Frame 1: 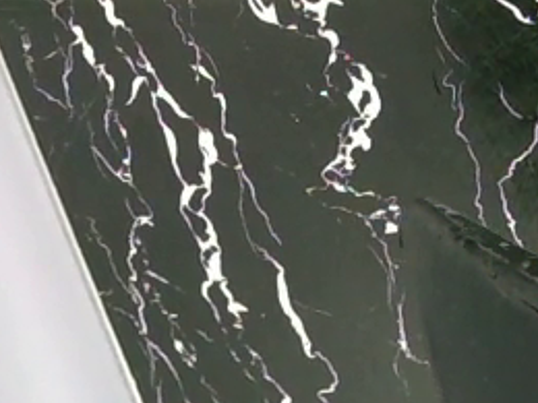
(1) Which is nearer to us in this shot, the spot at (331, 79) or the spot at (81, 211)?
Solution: It looks like the spot at (331, 79) is nearer.
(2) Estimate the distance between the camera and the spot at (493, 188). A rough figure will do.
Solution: Approximately 0.38 m.
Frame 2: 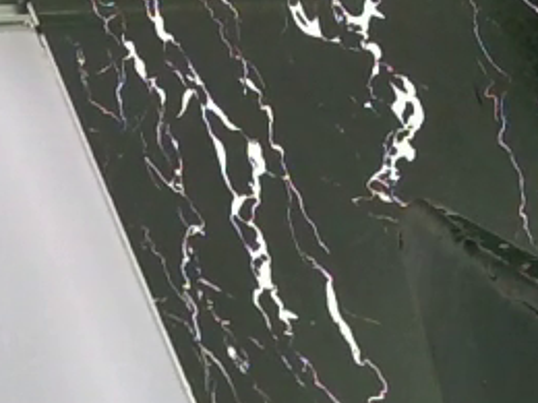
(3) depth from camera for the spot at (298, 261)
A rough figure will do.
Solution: It's about 0.48 m away.
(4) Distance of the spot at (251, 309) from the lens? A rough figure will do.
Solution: The depth is 0.51 m.
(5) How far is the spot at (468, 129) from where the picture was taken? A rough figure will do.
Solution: About 0.39 m from the camera.
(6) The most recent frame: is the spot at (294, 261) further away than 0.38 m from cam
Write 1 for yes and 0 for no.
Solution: 1
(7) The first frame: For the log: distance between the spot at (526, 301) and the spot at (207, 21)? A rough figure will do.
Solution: Approximately 0.37 m.
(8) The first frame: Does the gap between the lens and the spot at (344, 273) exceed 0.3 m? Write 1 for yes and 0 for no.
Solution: 1
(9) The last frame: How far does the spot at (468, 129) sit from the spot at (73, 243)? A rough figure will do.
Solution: It comes to 0.33 m.
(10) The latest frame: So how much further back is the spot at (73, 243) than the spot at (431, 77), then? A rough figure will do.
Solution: Around 0.21 m, I think.
